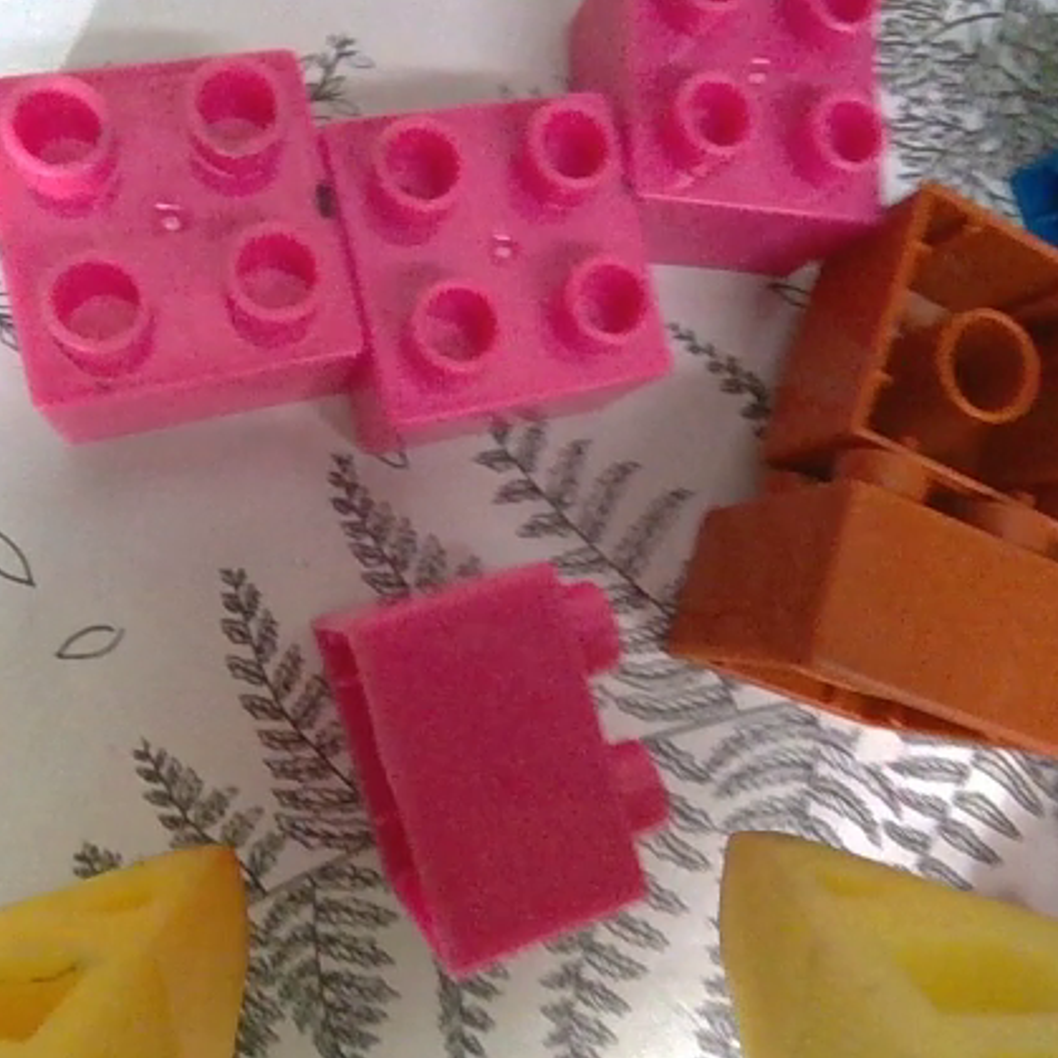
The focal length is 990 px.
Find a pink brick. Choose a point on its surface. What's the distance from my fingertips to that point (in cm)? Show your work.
Where the fingertips would meet: at (484, 889), depth ~ 9.4 cm
Pink brick: at (172, 256), depth ~ 9.1 cm
Forward = object depth - fingertip depth = 9.1 - 9.4 = -0.3 cm
Right of the fingertips ~ -2.9 cm
Down from the fingertips ~ -6.0 cm
Total distance = sqrt(forward**2 + right**2 + down**2) = sqrt((-0.3)**2 + (-2.9)**2 + (-6.0)**2) = 6.7 cm
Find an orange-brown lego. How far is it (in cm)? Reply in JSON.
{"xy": [958, 349], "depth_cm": 11.4}
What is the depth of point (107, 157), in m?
0.09
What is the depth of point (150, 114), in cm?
9.1
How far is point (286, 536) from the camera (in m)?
0.11
